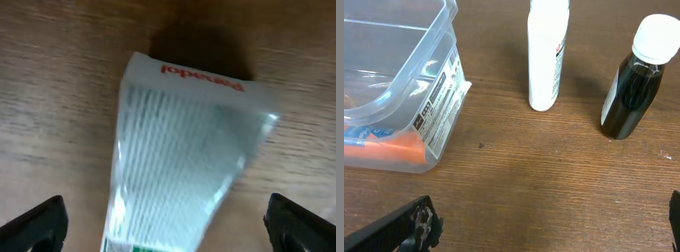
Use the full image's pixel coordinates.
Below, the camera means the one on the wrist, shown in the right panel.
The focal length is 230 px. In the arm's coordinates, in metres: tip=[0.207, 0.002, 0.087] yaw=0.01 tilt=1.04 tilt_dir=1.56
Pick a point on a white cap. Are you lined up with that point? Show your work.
White cap: at (659, 39)
Going straight down, the gripper lands at: (538, 243)
Error right in the picture ≈ 0.076 m
Error up in the picture ≈ 0.107 m
Picture right, in the arm's axes = (cos(yaw), sin(yaw)) = (cos(0.01), sin(0.01)) = (1.000, 0.010)
Picture up, in the arm's axes = (-sin(yaw), cos(yaw)) = (-0.010, 1.000)
Move = error right × picture right + error up × picture up = 0.076 × (1.000, 0.010) + 0.107 × (-0.010, 1.000) = (0.075, 0.108) m
Goal = tip + move = (0.207, 0.002) + (0.075, 0.108) = (0.282, 0.110) m
Length of the move = √(0.075² + 0.108²) = 0.131 m
Lined up (within 0.02 m)? 0.131 ≥ 0.02, so no
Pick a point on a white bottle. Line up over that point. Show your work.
White bottle: at (547, 52)
Going straight down, the gripper lands at: (538, 243)
Error right in the picture ≈ 0.003 m
Error up in the picture ≈ 0.128 m
Picture right, in the arm's axes = (cos(yaw), sin(yaw)) = (cos(0.01), sin(0.01)) = (1.000, 0.010)
Picture up, in the arm's axes = (-sin(yaw), cos(yaw)) = (-0.010, 1.000)
Move = error right × picture right + error up × picture up = 0.003 × (1.000, 0.010) + 0.128 × (-0.010, 1.000) = (0.002, 0.128) m
Goal = tip + move = (0.207, 0.002) + (0.002, 0.128) = (0.209, 0.130) m
Length of the move = √(0.002² + 0.128²) = 0.128 m
Lined up to begin with (within 0.02 m)? 0.128 ≥ 0.02, so no
